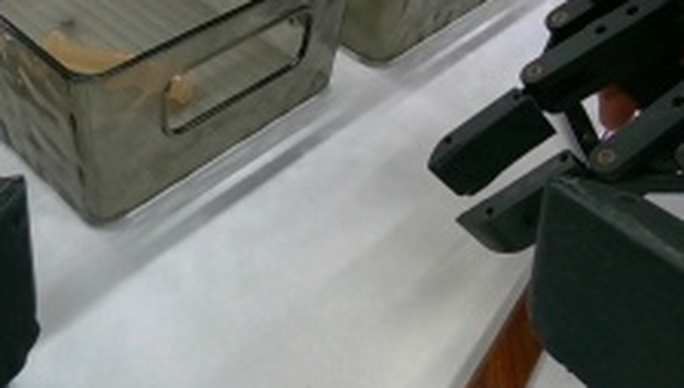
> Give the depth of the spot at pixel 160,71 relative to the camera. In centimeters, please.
22.6 cm
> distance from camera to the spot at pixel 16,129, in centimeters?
25.7 cm
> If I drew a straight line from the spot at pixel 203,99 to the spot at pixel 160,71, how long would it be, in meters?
0.091 m
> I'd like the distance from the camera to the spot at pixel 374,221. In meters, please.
0.286 m
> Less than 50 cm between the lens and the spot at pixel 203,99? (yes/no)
Yes
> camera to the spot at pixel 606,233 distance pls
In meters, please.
0.081 m
